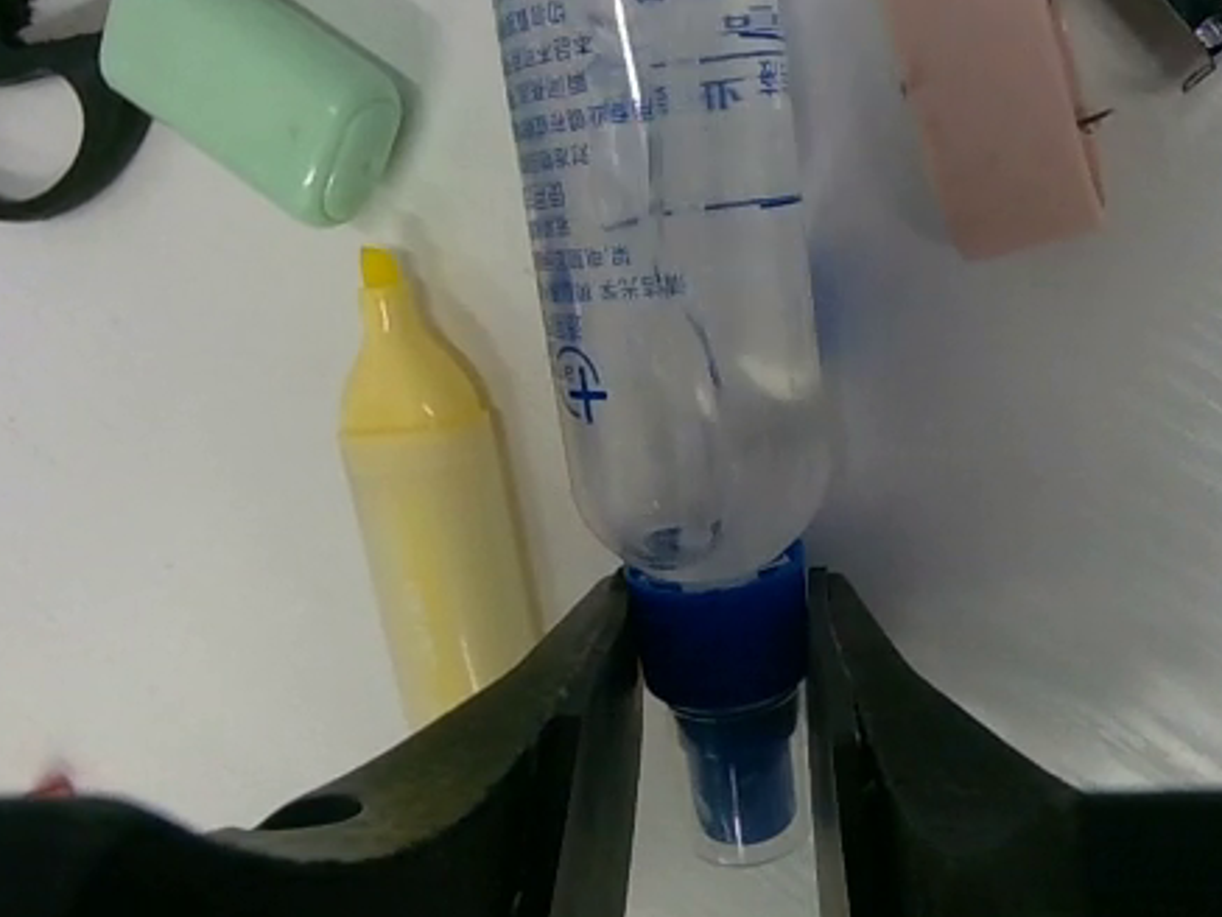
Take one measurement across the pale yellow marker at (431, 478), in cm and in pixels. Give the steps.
Physical size: about 2.2 cm
Endpoints: (353, 497), (503, 461)
Size in pixels = sqrt((503 - 353)^2 + (497 - 461)^2) = 154 px
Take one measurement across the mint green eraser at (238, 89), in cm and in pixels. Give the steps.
Physical size: about 2.3 cm
Endpoints: (199, 147), (294, 8)
Size in pixels = sqrt((294 - 199)^2 + (147 - 8)^2) = 168 px
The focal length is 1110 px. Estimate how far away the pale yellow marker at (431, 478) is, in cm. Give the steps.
Depth = focal length * physical size / size in pixels = 1110 * 2.2 / 154 = 15.9 cm
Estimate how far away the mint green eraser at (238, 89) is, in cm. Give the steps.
Depth = focal length * physical size / size in pixels = 1110 * 2.3 / 168 = 15.2 cm
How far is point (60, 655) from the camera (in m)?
0.213
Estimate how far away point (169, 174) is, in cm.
17.1
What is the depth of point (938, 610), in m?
0.147
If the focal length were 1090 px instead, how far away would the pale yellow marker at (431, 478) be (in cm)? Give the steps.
Depth = focal length * physical size / size in pixels = 1090 * 2.2 / 154 = 15.6 cm
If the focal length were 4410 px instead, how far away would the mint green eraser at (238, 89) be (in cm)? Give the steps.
Depth = focal length * physical size / size in pixels = 4410 * 2.3 / 168 = 60.4 cm
